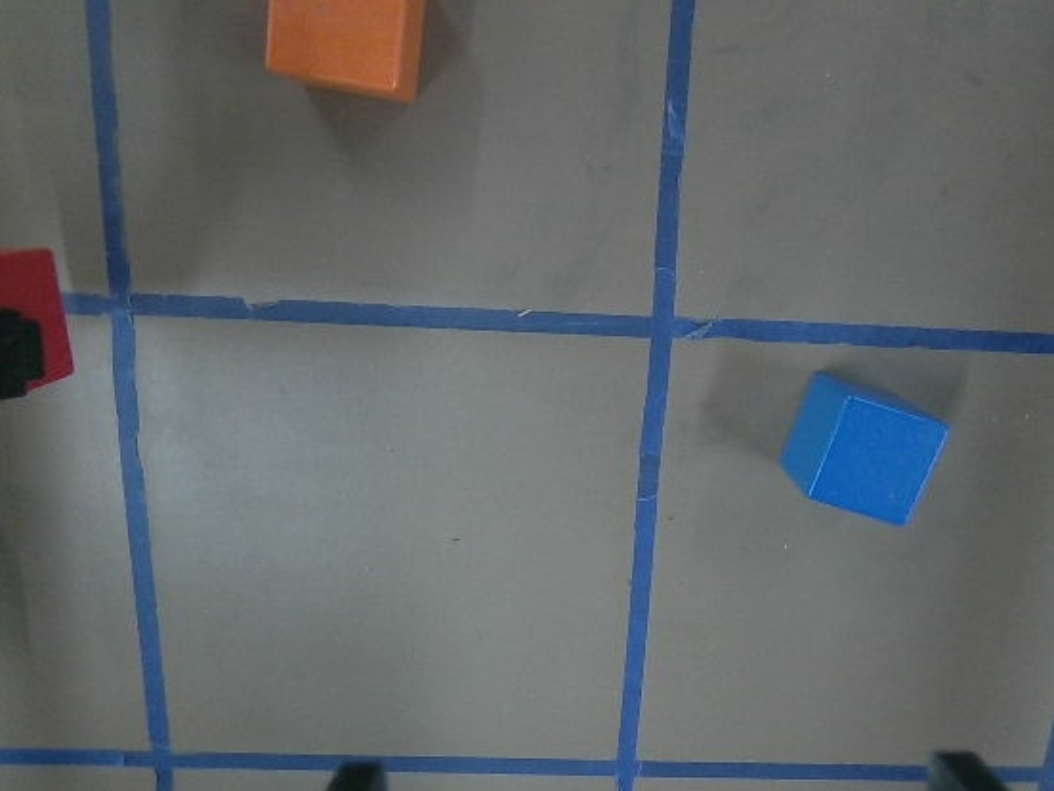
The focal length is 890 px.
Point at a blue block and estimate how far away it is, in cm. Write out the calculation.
Location: (860, 451)
Edges: (796, 423), (928, 478)
Apparent size = √((928 − 796)² + (478 − 423)²) = 143 px
Physical size ≈ 6.4 cm
Depth = focal length × physical size ÷ apparent size = 890 × 6.4 ÷ 143 = 39.8 cm
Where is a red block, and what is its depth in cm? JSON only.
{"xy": [12, 279], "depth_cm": 32.0}
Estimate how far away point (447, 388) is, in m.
0.417
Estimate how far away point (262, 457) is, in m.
0.423
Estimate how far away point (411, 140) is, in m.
0.385
